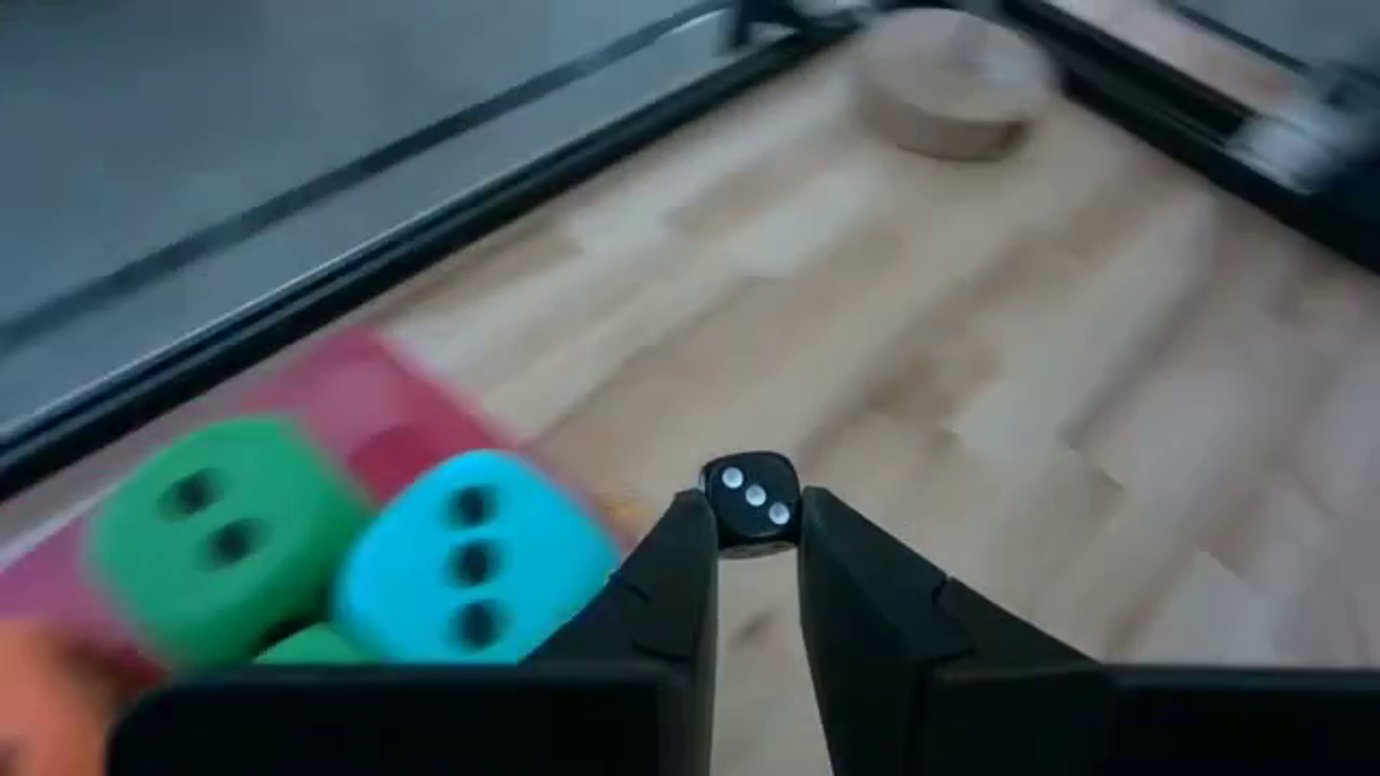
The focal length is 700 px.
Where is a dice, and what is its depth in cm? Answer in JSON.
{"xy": [231, 520], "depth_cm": 24.4}
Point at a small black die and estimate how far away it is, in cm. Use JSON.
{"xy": [749, 483], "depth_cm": 10.5}
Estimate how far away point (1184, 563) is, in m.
0.347
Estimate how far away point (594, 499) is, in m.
0.345
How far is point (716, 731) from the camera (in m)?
0.293
